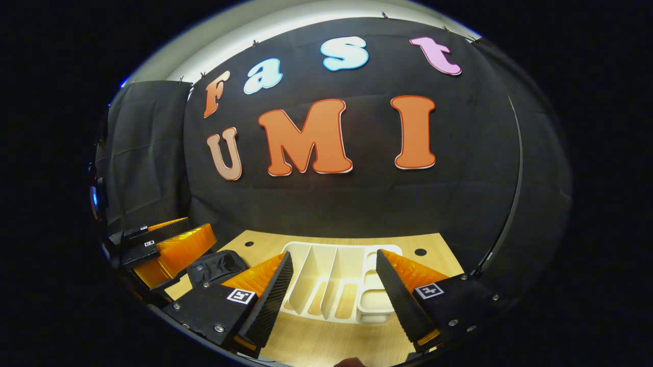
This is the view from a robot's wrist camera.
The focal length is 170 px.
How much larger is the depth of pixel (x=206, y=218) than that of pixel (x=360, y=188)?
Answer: 17.3 inches
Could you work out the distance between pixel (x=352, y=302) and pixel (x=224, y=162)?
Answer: 36.6 inches
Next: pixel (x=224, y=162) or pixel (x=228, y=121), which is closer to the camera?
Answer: pixel (x=228, y=121)
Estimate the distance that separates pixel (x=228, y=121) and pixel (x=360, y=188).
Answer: 28.6 inches
